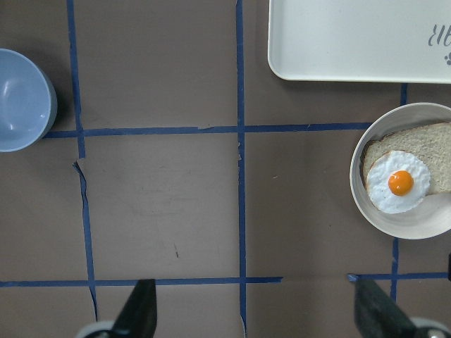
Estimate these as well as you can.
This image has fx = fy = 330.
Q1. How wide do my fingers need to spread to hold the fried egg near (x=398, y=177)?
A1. About 9 cm across.

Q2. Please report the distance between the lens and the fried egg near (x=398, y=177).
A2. The fried egg near (x=398, y=177) sits about 46 cm away.

